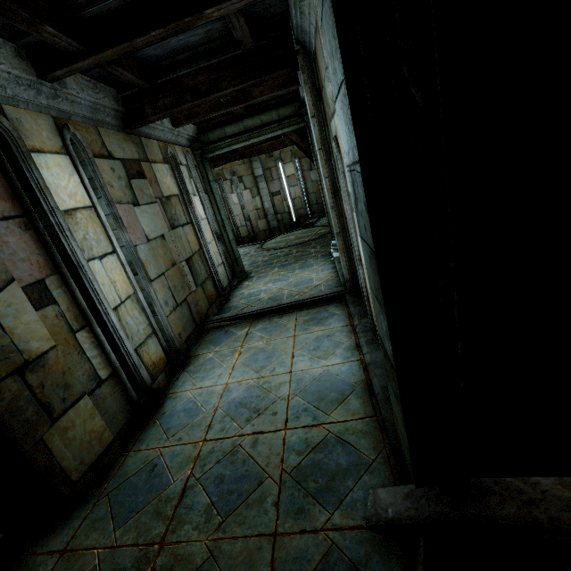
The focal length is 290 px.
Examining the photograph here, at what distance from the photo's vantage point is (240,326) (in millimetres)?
5641

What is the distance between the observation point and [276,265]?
9281mm

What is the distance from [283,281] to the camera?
297 inches

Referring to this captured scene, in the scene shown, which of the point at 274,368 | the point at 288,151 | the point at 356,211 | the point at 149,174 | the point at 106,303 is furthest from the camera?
the point at 288,151

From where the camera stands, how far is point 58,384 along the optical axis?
282cm

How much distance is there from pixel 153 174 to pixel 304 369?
14.8ft

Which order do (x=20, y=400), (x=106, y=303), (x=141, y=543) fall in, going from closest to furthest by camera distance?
(x=141, y=543) < (x=20, y=400) < (x=106, y=303)

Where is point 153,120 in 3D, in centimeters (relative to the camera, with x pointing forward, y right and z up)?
(481, -223, 277)

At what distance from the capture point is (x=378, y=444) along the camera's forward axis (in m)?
2.55

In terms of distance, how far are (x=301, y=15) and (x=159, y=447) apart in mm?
5156

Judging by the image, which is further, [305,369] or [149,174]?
[149,174]

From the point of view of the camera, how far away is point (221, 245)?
26.2 feet

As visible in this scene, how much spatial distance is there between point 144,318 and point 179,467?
2.17 meters

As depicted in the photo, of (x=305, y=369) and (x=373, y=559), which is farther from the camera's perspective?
(x=305, y=369)

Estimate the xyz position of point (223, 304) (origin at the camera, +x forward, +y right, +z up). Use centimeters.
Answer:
(713, -155, -48)

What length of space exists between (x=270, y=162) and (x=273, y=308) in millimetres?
12533

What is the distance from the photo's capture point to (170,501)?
2580 mm

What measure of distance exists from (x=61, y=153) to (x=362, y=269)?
13.1 ft

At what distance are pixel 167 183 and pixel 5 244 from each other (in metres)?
3.63

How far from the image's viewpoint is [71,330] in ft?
10.0

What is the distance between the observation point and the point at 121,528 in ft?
8.11

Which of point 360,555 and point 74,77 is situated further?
point 74,77

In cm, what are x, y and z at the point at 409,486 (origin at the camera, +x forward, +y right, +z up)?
(198, 86, -139)
